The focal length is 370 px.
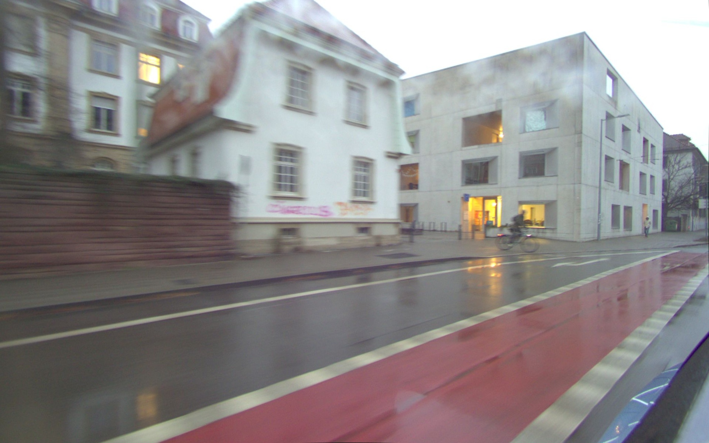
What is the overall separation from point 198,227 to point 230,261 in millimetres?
1327

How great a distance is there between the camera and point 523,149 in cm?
2752

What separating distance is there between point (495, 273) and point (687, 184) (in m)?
51.6

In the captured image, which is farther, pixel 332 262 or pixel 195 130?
pixel 195 130

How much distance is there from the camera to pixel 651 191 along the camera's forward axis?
38198 mm

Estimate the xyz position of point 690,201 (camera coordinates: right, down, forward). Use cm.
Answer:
(4411, -204, 4743)

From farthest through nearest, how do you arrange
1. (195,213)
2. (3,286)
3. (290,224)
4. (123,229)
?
1. (290,224)
2. (195,213)
3. (123,229)
4. (3,286)

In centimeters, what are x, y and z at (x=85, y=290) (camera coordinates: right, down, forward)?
(-502, 134, 697)

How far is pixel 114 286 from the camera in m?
7.38

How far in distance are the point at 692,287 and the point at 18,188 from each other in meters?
15.0

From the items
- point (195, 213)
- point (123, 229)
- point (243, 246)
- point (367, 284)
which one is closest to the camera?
point (123, 229)

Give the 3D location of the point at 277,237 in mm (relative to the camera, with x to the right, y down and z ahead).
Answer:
(-2577, 679, 13083)

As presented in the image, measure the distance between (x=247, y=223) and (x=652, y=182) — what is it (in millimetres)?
44498

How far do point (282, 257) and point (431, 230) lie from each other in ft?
67.8

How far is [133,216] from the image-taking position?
952 centimetres

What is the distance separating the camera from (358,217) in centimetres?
1606

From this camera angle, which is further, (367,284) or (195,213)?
(367,284)

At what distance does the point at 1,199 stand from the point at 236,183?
19.2ft

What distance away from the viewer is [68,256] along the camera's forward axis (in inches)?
340

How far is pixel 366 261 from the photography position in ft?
38.3

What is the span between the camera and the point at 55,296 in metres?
6.58

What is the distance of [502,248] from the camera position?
57.8 ft

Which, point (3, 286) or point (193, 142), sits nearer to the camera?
point (3, 286)
